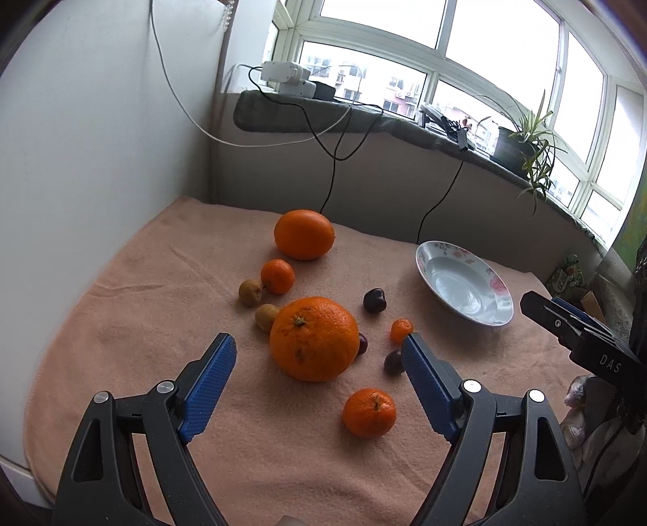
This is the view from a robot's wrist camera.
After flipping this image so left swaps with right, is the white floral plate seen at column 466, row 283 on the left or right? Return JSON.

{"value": "left"}

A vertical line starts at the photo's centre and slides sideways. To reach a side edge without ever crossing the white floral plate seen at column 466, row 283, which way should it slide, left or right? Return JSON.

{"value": "left"}

